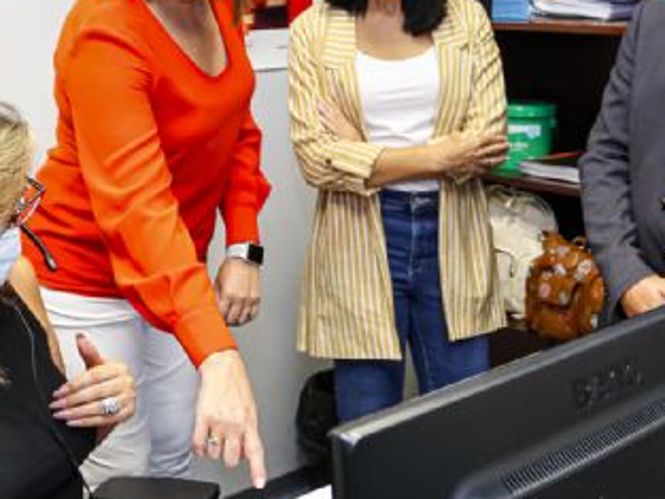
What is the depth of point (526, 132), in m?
3.06
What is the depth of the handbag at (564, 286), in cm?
266.8
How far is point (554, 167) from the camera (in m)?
2.91
